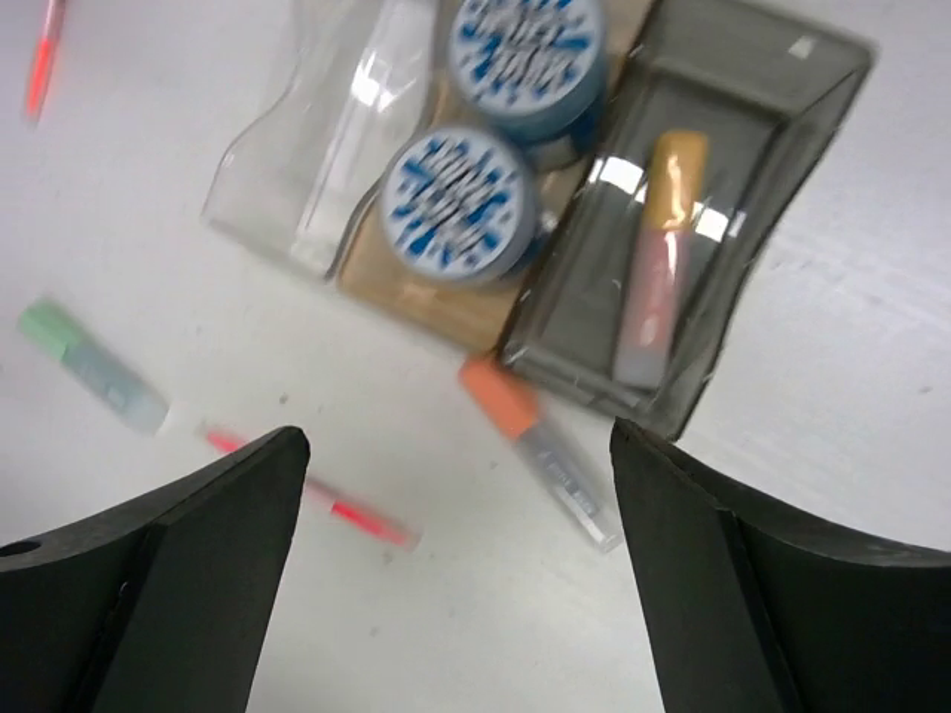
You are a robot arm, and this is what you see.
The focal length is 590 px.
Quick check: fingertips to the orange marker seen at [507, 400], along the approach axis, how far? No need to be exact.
9 centimetres.
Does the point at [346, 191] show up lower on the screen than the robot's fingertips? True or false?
False.
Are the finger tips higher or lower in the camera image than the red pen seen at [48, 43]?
Lower.
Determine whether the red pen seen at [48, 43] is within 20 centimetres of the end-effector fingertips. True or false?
False.
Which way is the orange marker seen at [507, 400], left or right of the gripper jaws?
Right.
